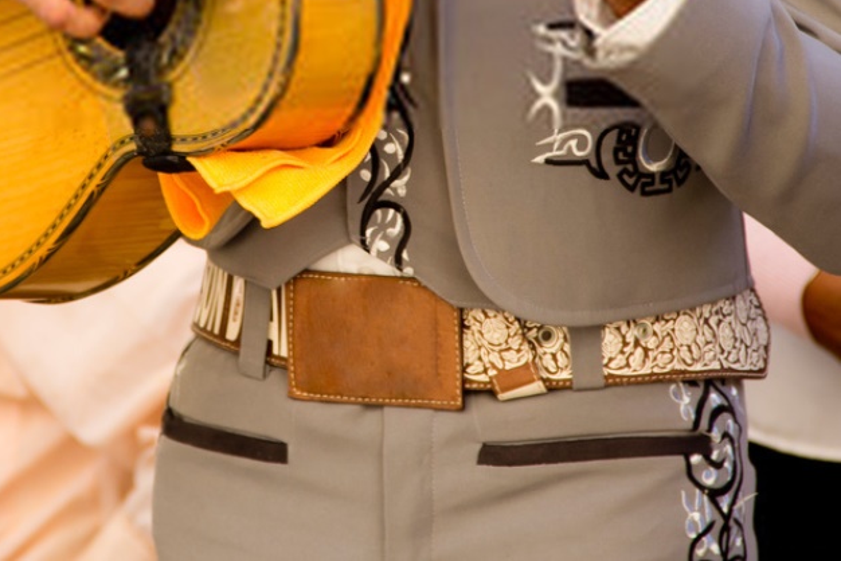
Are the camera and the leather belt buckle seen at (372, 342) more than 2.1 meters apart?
no
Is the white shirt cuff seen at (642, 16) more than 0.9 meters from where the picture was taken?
yes
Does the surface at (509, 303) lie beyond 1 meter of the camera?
yes
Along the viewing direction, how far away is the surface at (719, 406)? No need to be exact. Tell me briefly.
Maybe 1.6 meters.
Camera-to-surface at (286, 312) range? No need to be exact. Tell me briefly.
1.6 meters.
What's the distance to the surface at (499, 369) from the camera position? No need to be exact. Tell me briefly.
It's roughly 1.6 meters from the lens.
